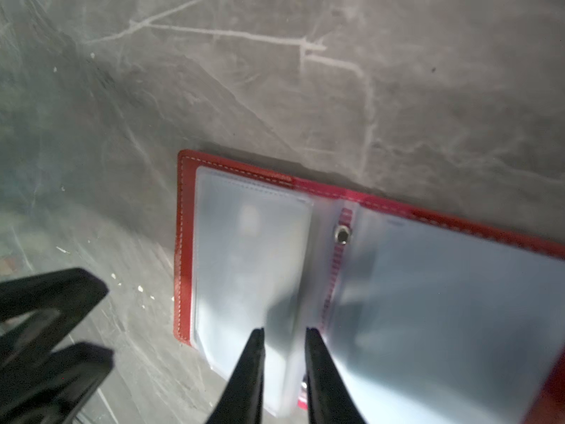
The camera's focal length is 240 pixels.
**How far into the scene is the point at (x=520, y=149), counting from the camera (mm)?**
67 mm

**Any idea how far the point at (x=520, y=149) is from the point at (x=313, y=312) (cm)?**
8.2 cm

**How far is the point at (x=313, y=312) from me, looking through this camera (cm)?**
9.5 cm

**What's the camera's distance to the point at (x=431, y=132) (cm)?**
7.5 cm

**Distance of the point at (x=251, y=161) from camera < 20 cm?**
Yes

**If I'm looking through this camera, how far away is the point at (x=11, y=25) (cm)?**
15.4 cm

